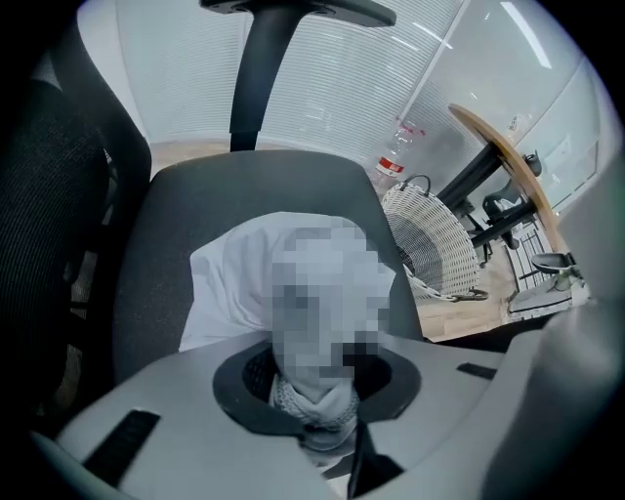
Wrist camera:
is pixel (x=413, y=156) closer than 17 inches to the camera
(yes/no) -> No.
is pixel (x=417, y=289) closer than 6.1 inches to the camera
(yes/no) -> No.
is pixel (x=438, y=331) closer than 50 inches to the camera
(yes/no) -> Yes.
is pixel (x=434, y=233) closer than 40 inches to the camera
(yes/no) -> Yes.
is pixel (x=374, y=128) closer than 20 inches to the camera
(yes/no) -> No.
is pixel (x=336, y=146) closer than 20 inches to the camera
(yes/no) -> No.
